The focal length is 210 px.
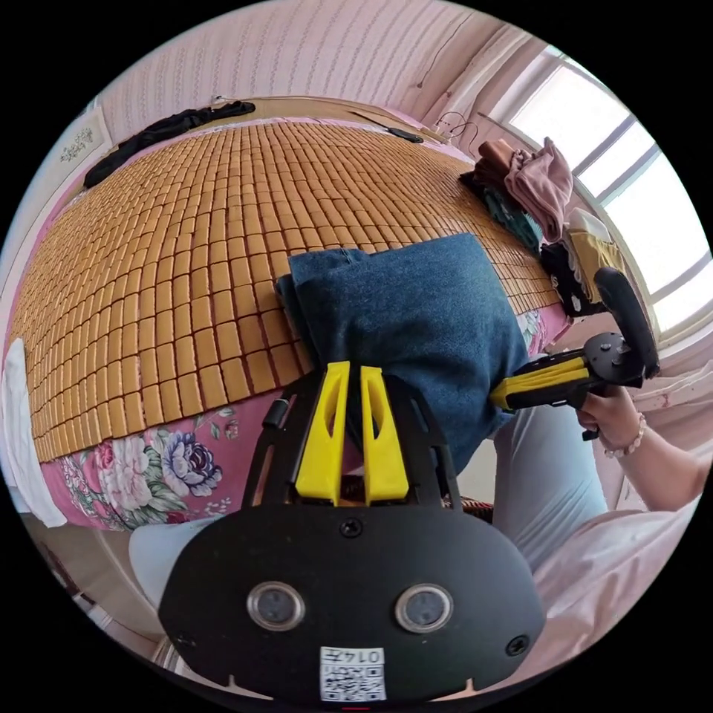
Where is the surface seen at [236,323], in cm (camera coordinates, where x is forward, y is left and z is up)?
(20.4, 13.6, 4.4)

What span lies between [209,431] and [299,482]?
16.0cm

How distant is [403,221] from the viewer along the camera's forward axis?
33.7 centimetres

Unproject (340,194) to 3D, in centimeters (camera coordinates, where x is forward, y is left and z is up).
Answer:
(32.1, 3.9, 32.0)

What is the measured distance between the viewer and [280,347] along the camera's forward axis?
0.679ft

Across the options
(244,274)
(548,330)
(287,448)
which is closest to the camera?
(287,448)

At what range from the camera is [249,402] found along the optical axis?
183mm

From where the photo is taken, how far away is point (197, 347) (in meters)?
0.181

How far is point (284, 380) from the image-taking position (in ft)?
0.653

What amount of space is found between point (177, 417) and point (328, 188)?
43.8cm

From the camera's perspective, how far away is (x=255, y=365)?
0.195 meters

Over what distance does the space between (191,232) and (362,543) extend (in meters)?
0.388

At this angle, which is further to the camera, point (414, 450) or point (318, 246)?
point (318, 246)

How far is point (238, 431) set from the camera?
172 millimetres

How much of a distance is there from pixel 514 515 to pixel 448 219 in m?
0.585

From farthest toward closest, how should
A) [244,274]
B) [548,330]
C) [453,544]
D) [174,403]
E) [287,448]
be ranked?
[548,330], [244,274], [174,403], [287,448], [453,544]

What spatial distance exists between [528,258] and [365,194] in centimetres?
55.2

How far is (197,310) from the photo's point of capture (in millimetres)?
191

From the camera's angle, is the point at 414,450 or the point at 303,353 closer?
the point at 414,450

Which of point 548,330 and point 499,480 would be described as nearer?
point 499,480

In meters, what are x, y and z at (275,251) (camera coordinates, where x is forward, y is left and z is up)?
(0.243, 0.114, 0.150)

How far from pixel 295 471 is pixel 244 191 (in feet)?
1.408

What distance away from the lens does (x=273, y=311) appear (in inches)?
8.51
